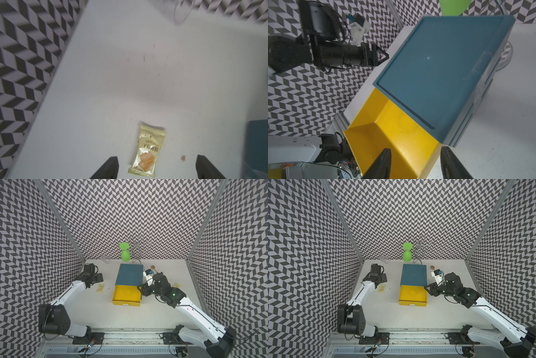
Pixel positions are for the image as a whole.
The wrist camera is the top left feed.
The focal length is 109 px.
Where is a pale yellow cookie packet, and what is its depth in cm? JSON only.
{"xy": [147, 149], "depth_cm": 24.2}
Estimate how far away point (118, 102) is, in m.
0.28
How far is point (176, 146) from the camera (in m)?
0.25
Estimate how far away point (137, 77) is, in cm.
29.5
